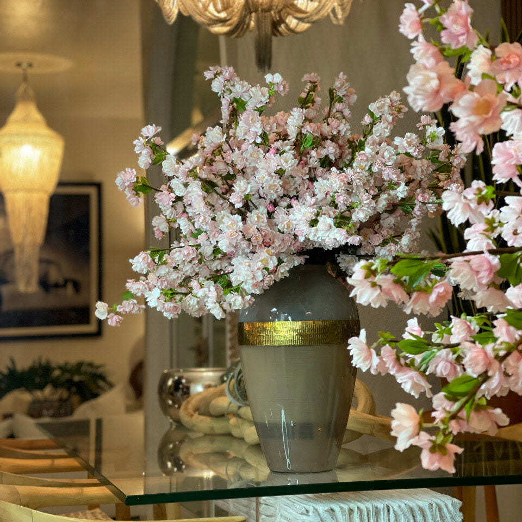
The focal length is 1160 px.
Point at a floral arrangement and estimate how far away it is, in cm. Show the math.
Location: (281, 194)
Endpoints: (99, 303), (441, 135)
Apparent span = √((441 − 99)² + (303 − 135)²) = 381 px
Real span ≈ 82.2 cm
Depth = focal length × real span / apparent span = 1160 × 82.2 / 381 = 250.3 cm
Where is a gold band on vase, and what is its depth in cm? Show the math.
Location: (296, 332)
Endpoints: (238, 334), (359, 330)
Apparent span = √((359 − 238)² + (334 − 330)²) = 121 px
Real span ≈ 25.8 cm
Depth = focal length × real span / apparent span = 1160 × 25.8 / 121 = 247.3 cm
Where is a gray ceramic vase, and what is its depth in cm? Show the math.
Location: (299, 369)
Endpoints: (297, 472), (302, 266)
Apparent span = √((302 − 297)² + (472 − 266)²) = 206 px
Real span ≈ 44.2 cm
Depth = focal length × real span / apparent span = 1160 × 44.2 / 206 = 248.9 cm
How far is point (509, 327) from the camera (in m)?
1.71
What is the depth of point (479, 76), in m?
1.65
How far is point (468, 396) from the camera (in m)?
1.71
